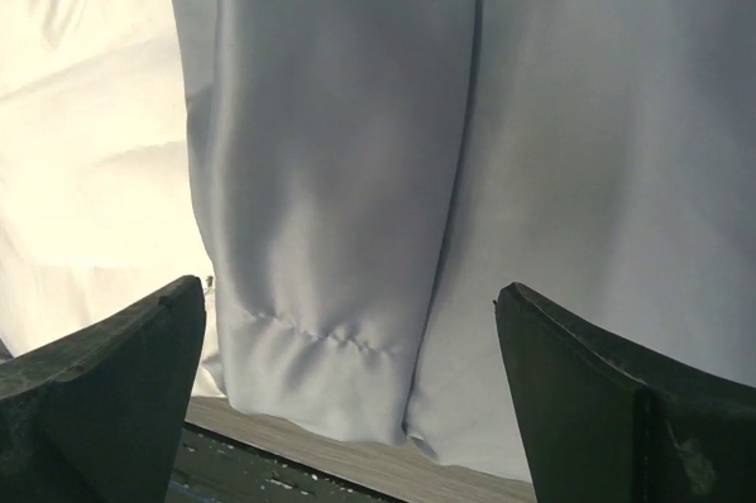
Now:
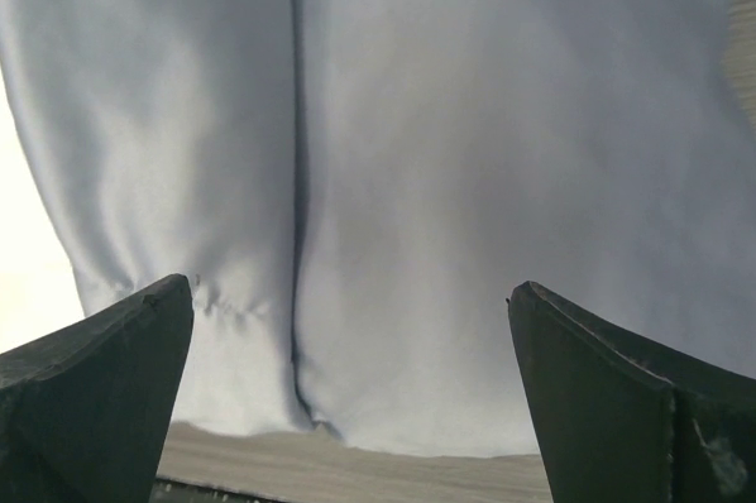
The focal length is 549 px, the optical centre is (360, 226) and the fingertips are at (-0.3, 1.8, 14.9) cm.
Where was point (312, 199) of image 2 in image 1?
[451, 256]
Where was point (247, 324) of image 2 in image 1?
[379, 359]
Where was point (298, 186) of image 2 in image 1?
[444, 243]
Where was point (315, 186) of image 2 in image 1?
[455, 244]
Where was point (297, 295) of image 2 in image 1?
[424, 339]
